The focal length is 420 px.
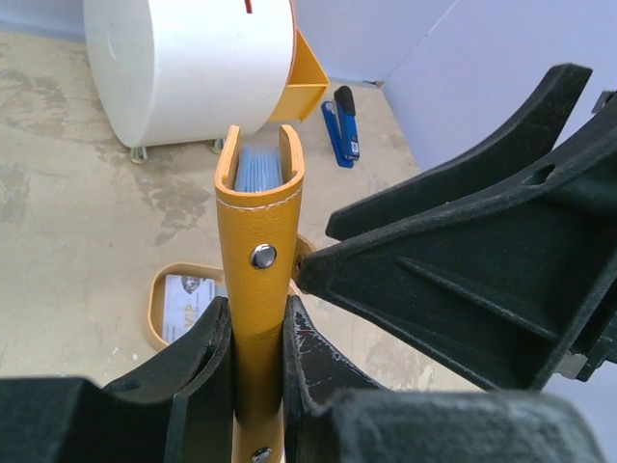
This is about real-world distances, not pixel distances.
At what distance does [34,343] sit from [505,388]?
43.8cm

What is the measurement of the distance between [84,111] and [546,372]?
0.603 m

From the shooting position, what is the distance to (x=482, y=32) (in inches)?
31.16

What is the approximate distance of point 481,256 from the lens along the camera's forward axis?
0.127 metres

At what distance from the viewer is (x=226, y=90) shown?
45.5cm

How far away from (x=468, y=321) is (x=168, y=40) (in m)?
0.374

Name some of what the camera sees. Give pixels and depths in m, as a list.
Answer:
- orange-tan card holder [259,232]: 0.095 m

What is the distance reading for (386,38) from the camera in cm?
86.9

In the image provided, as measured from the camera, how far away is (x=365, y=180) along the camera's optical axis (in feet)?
2.565

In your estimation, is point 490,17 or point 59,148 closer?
point 59,148

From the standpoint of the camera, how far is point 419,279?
0.134 metres

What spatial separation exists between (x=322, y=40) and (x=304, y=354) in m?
0.826

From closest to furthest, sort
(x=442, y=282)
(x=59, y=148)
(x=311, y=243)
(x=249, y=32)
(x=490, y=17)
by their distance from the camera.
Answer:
(x=442, y=282) → (x=249, y=32) → (x=59, y=148) → (x=311, y=243) → (x=490, y=17)

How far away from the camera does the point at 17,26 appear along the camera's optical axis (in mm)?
557

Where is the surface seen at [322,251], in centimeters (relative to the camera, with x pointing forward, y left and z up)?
(14.3, -0.5, -0.7)

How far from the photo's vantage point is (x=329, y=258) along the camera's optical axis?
0.458 feet

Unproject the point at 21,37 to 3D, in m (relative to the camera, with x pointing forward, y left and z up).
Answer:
(0.551, 0.400, 0.271)

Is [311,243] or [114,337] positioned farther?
[311,243]
